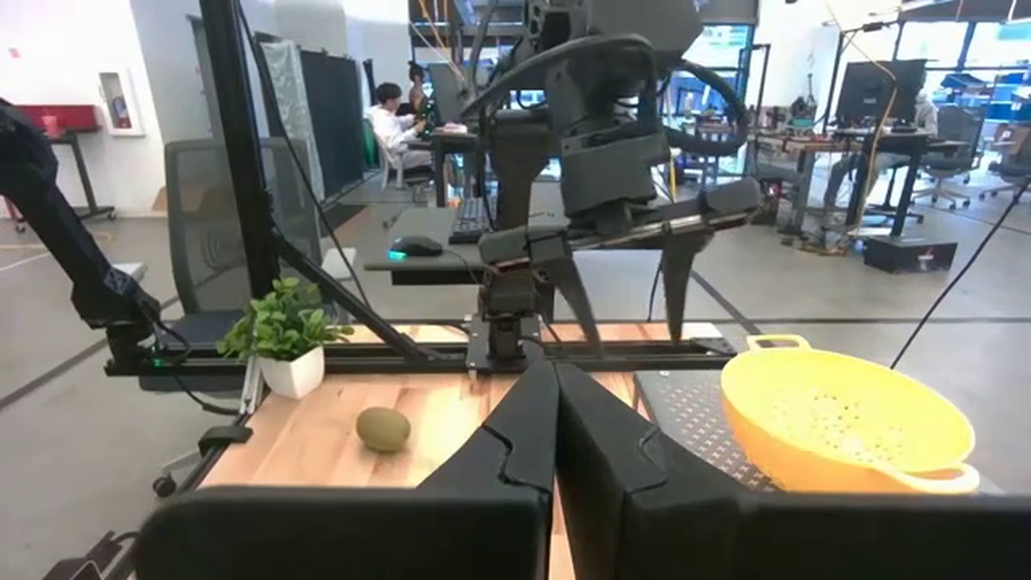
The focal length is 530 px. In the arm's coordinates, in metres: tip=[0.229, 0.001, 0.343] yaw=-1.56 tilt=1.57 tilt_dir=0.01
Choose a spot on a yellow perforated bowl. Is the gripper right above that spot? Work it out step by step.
Yellow perforated bowl: pixel (843, 427)
Where the gripper would land: below the picture
Gap right in the picture: about 0.255 m
Gap up in the picture: about 0.257 m
Picture right, in the arm's axes = (cos(yaw), sin(yaw)) = (cos(-1.56), sin(-1.56)) = (0.011, -1.000)
Picture up, in the arm's axes = (-sin(yaw), cos(yaw)) = (1.000, 0.011)
Move = gap right * picture right + gap up * picture up = 0.255 * (0.011, -1.000) + 0.257 * (1.000, 0.011) = (0.260, -0.252) m
Target = tip + move = (0.229, 0.001) + (0.260, -0.252) = (0.489, -0.251) m
Length of the move = sqrt(0.260^2 + (-0.252)^2) = 0.362 m
Lined up (within 0.02 m)? 0.362 >= 0.02, so no
